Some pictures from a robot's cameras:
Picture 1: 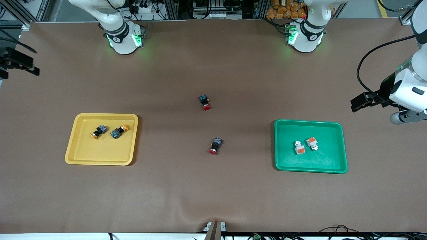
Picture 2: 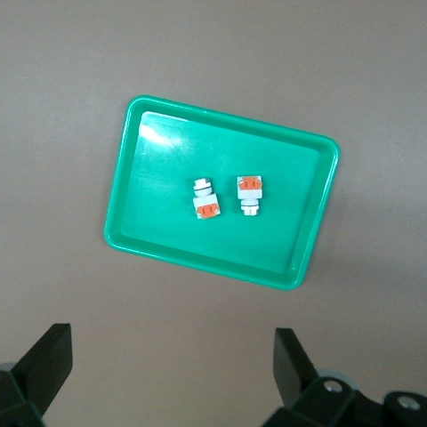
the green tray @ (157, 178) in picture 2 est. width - 33.8 centimetres
